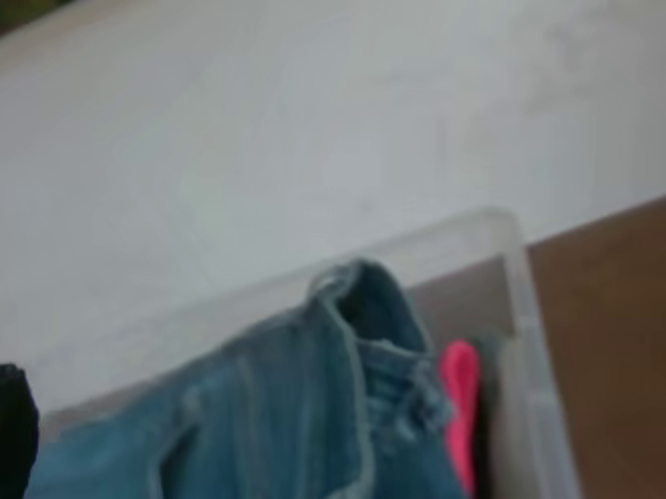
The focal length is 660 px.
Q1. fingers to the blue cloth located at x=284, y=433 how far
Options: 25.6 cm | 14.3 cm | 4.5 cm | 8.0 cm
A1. 25.6 cm

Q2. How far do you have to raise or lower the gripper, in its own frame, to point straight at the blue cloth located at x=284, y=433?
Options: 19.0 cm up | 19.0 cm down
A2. 19.0 cm down

